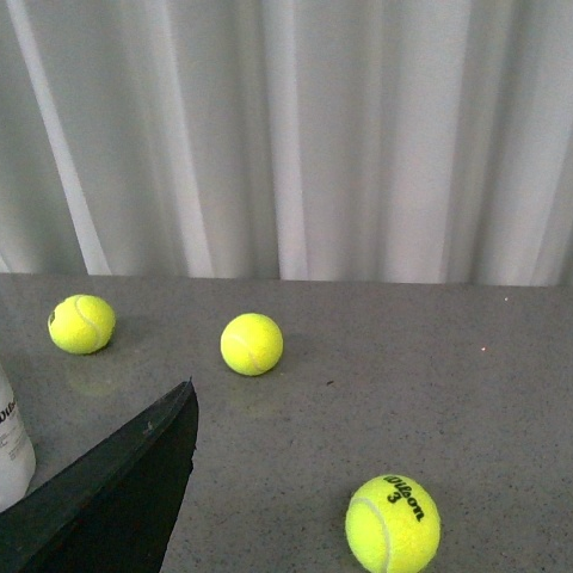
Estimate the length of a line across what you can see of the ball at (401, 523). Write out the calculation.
Real size ≈ 6.5 cm
Opposite edges: (345, 523), (439, 523)
Size in pixels = 439 - 345 = 94 px
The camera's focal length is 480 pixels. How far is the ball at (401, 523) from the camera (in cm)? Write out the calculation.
Depth = focal length * real size / size in pixels = 480 * 6.5 / 94 = 33.2 cm
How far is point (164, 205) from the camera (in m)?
0.686
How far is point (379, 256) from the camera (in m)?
0.723
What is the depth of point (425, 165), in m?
0.625
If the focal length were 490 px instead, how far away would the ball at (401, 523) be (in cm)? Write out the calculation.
Depth = focal length * real size / size in pixels = 490 * 6.5 / 94 = 33.9 cm
